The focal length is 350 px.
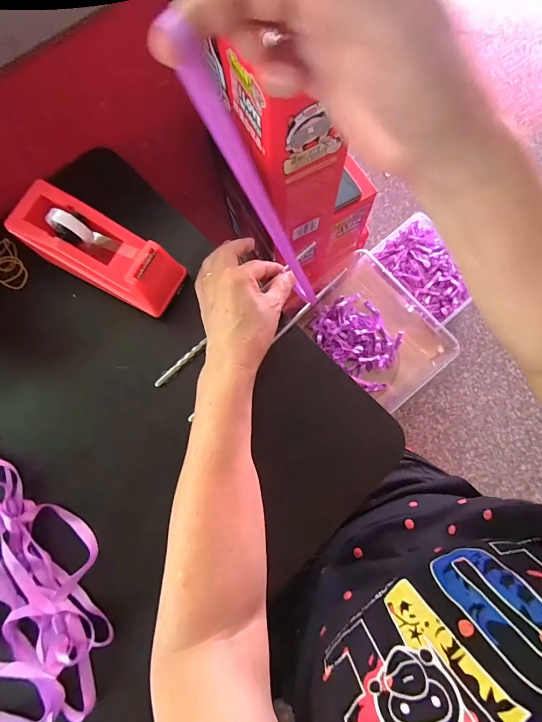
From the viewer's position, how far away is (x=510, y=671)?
194 mm

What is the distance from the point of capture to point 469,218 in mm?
194

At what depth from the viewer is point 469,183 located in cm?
17.4

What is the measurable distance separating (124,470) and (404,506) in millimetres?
466

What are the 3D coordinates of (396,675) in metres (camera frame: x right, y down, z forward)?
(0.078, 0.195, 0.214)

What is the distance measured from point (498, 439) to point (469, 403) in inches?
5.28

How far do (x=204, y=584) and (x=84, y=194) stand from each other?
0.621 meters

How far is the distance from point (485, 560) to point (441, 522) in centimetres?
13.3

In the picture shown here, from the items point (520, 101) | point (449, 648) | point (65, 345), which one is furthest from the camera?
point (520, 101)

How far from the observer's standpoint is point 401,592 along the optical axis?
26.4 centimetres

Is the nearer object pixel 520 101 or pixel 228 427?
pixel 228 427

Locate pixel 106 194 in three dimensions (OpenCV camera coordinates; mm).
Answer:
(-287, -291, 623)

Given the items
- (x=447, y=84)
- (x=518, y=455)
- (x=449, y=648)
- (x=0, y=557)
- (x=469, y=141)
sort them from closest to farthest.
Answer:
(x=447, y=84)
(x=469, y=141)
(x=449, y=648)
(x=0, y=557)
(x=518, y=455)

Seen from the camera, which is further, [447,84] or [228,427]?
[228,427]

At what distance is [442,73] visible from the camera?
0.130 meters

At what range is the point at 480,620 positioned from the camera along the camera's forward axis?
22.0 centimetres

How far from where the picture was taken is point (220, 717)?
209 millimetres

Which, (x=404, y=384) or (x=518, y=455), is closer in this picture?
(x=404, y=384)

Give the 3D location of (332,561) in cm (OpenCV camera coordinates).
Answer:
(6.6, 21.6, 37.3)

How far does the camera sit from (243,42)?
0.167 m

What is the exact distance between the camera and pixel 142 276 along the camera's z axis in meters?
0.314

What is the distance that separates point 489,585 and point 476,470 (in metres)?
0.994

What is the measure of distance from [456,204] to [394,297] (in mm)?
725
